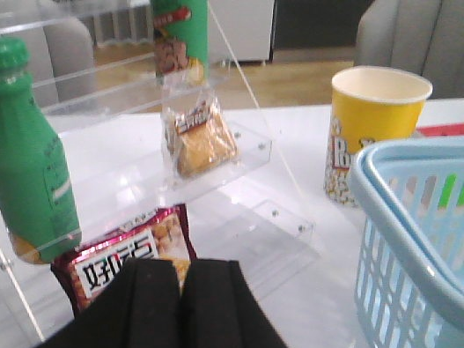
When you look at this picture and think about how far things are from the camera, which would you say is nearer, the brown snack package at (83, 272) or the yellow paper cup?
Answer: the brown snack package
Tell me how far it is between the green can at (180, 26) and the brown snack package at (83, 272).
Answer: about 28.7 centimetres
